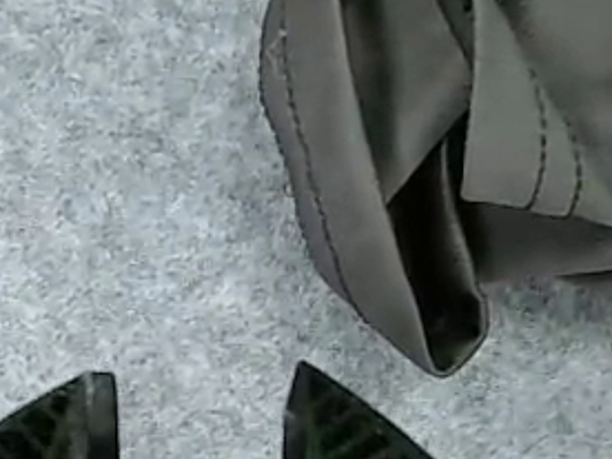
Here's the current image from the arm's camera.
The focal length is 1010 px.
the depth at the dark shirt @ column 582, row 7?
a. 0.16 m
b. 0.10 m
a

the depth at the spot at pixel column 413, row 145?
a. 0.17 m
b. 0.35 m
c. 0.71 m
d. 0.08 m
a

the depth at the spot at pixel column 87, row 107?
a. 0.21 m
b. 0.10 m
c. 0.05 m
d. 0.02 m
a

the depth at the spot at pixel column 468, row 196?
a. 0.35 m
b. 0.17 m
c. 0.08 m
b

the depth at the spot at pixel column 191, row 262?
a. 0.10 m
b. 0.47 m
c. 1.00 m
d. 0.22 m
d

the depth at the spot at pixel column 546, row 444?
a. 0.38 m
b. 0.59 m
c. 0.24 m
c

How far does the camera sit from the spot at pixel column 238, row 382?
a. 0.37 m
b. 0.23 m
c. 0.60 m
b

